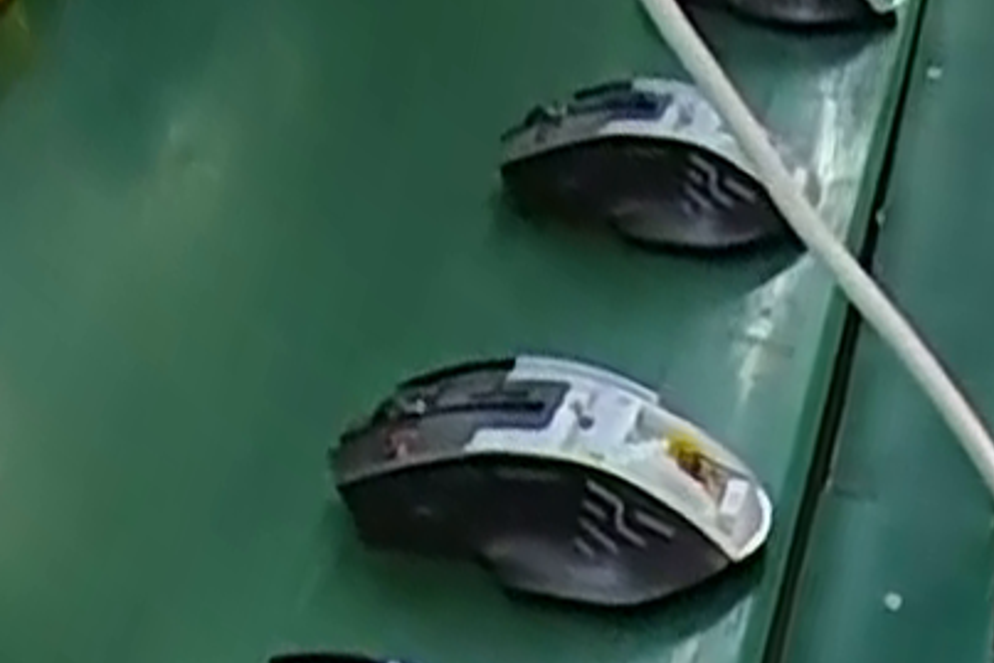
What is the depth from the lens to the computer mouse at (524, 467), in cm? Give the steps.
Edges: (363, 416), (762, 548)
True size across the view ≈ 11.0 cm
Size in pixels = √((762 - 363)² + (548 - 416)²) = 420 px
Focal length ≈ 1830 px
Distance from the camera = focal length · true size / size in pixels = 1830 · 11.0 / 420 = 47.9 cm
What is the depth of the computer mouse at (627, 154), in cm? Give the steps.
Edges: (500, 175), (780, 216)
True size across the view ≈ 9.7 cm
Size in pixels = √((780 - 500)² + (216 - 175)²) = 283 px
Distance from the camera = focal length · true size / size in pixels = 1830 · 9.7 / 283 = 62.7 cm
